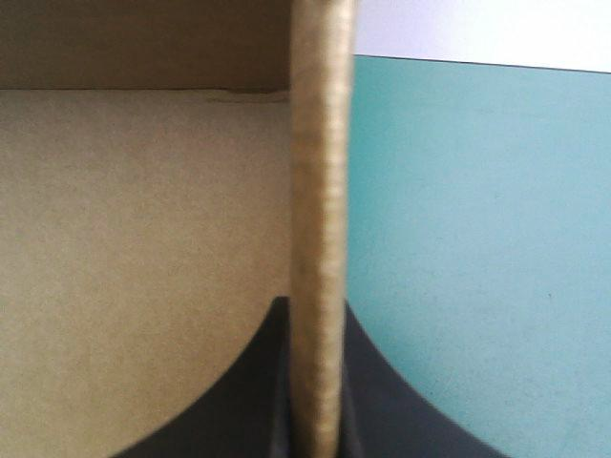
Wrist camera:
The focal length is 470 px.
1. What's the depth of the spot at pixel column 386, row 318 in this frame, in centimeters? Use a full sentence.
The spot at pixel column 386, row 318 is at a depth of 38.7 centimeters.
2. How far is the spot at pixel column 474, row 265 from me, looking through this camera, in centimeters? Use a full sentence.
In camera coordinates, the spot at pixel column 474, row 265 has a depth of 38.7 centimeters.
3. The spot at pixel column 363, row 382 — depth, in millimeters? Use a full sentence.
The camera sees the spot at pixel column 363, row 382 at a depth of 81 millimeters.
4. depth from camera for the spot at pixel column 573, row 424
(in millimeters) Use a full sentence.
The estimated depth of the spot at pixel column 573, row 424 from the camera is 329 millimeters.
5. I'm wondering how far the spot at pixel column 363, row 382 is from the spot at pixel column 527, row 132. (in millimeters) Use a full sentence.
A string stretched from the spot at pixel column 527, row 132 to the spot at pixel column 363, row 382 would measure 398 millimeters.
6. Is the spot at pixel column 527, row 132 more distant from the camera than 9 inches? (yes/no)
yes
